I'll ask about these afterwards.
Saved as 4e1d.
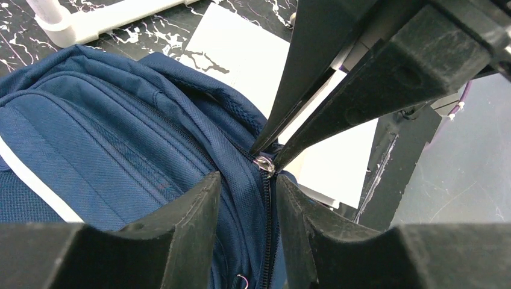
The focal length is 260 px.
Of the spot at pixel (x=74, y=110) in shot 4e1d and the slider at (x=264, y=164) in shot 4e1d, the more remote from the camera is the spot at pixel (x=74, y=110) in shot 4e1d.
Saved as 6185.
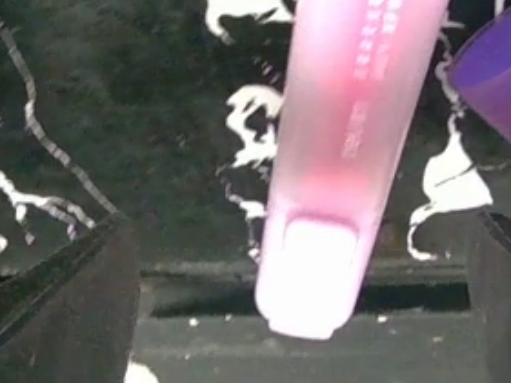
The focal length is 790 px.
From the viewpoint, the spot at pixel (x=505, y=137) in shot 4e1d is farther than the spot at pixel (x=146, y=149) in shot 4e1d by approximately 331 mm.
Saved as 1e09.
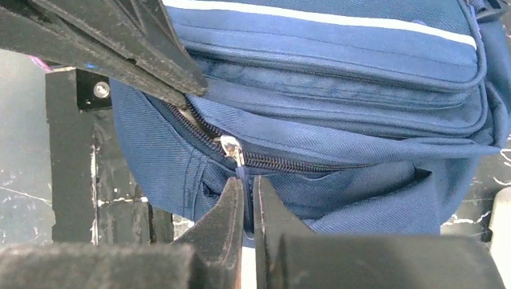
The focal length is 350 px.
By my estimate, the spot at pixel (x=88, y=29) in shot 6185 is 150 mm from the camera.
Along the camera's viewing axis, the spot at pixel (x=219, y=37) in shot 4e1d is 323 mm out.
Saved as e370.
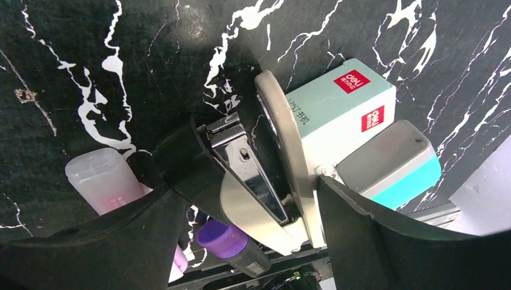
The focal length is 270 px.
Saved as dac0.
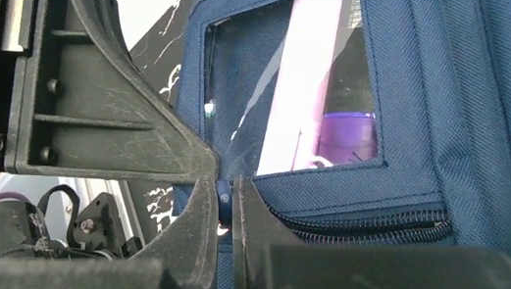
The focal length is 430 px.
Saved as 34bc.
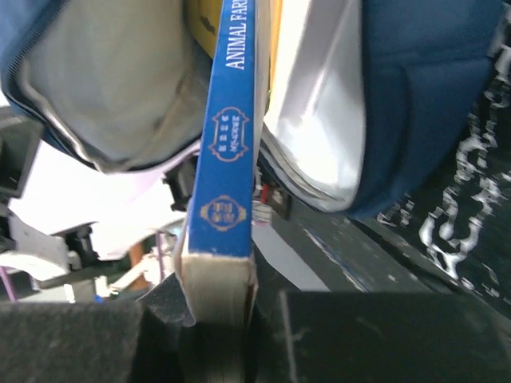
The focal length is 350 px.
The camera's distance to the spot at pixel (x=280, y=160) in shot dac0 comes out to 179 mm.
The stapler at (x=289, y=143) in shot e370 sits 116 mm from the camera.
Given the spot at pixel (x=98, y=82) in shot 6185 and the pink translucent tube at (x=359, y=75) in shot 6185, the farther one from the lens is the spot at pixel (x=98, y=82) in shot 6185.
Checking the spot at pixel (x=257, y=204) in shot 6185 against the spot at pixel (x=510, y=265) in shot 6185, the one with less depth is the spot at pixel (x=510, y=265) in shot 6185.
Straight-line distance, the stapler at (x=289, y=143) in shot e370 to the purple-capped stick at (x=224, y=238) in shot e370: 95 mm.
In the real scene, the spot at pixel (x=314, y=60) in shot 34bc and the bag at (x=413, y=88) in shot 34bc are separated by 108 mm, point to point.
